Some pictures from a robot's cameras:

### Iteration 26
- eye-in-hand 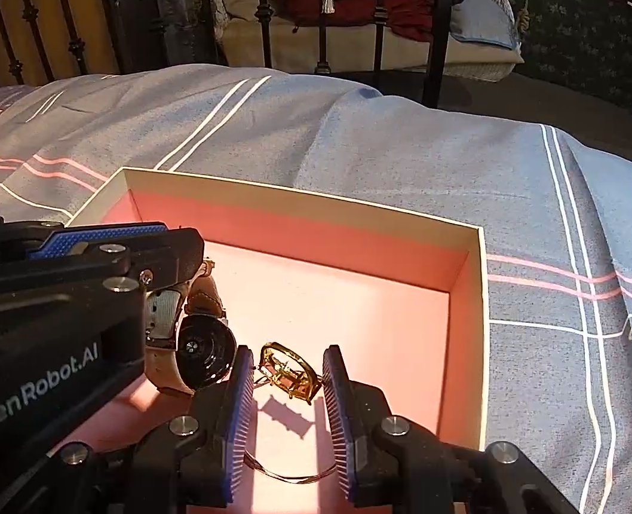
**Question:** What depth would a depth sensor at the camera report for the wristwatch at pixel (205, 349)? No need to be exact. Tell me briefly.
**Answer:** About 157 mm.


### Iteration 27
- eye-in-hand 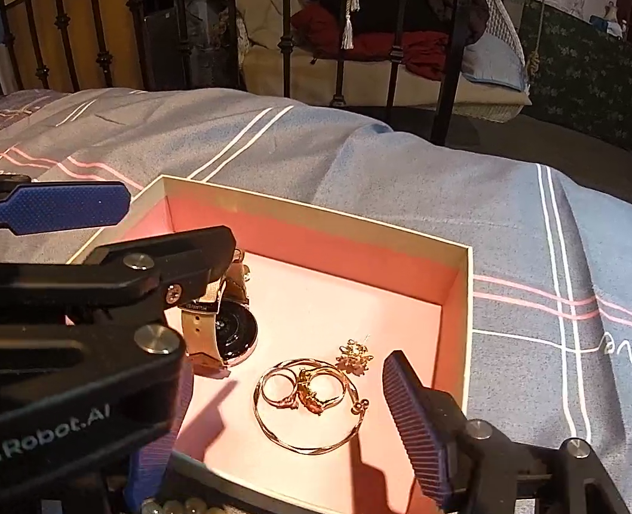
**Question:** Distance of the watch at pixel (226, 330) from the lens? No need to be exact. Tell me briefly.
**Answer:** It's 184 mm away.

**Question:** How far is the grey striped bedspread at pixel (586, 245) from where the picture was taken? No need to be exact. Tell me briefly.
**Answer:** Roughly 256 mm from the viewpoint.

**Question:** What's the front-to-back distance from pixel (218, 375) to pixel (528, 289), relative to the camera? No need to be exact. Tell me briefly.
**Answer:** Roughly 53 mm farther from the camera.

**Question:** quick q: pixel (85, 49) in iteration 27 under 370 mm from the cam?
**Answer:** No

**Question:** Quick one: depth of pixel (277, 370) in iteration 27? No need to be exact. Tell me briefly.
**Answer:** I'd say 180 mm.

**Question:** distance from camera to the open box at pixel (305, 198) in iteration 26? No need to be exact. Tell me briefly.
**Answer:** It's about 172 mm away.

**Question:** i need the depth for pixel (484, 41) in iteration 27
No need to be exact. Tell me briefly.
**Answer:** It's about 1138 mm away.

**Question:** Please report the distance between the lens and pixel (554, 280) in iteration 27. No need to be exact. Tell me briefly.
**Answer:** Looks like 237 mm.

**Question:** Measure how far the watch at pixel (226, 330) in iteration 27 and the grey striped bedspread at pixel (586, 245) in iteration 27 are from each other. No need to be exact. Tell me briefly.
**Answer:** Close to 295 mm.

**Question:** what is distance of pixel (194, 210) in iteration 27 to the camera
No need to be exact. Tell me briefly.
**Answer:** Estimated at 232 mm.

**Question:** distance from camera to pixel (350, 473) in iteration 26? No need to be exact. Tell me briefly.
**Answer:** Depth: 69 mm.

